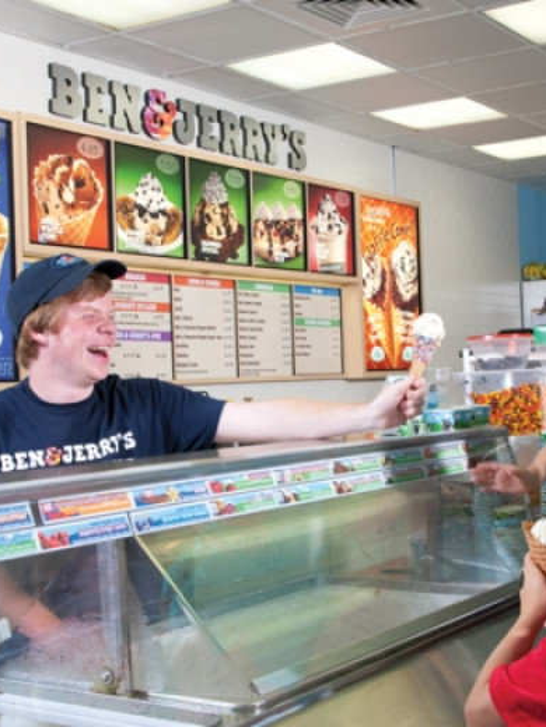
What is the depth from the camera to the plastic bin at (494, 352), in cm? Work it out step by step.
Edge pixels: (467, 353), (531, 350)
Real span across the line of sight ~ 32.4 cm
Span in pixels = sqrt((531 - 467)**2 + (353 - 350)**2) = 64 px
Focal length ~ 1050 px
Depth = focal length * real span / span in pixels = 1050 * 32.4 / 64 = 531.6 cm
